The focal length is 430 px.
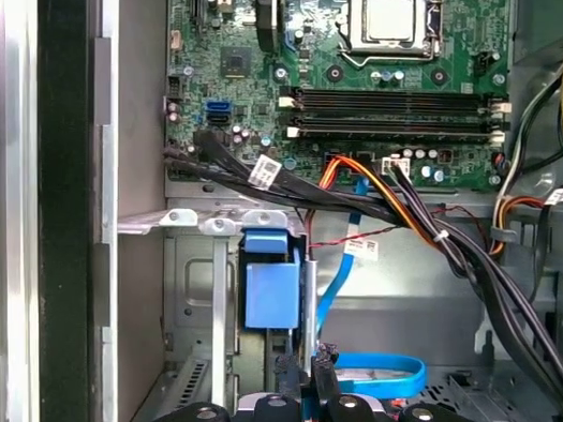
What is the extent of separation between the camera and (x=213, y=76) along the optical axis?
0.990 feet

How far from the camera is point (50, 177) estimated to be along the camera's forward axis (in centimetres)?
15.0

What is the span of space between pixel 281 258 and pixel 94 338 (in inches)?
3.04

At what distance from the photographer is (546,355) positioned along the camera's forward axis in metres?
0.216

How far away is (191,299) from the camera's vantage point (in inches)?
12.82

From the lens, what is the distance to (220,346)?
0.174 meters

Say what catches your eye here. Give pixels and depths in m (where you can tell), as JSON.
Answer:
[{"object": "blue ribbon cable", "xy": [370, 374]}, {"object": "disk", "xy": [270, 291], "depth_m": 0.170}]

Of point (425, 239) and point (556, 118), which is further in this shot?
point (556, 118)

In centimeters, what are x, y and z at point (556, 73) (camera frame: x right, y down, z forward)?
(19.3, -9.7, 29.7)

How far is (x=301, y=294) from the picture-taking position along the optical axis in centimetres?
18.0

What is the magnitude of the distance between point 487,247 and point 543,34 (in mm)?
151

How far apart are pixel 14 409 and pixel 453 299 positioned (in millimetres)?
359

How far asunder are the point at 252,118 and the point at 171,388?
0.191 metres

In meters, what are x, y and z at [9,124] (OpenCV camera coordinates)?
(-0.209, -0.066, 0.321)

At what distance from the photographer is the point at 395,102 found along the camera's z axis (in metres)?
0.297

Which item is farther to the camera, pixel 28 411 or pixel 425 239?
pixel 28 411

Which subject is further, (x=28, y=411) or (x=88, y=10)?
(x=28, y=411)

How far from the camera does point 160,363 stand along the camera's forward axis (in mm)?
301
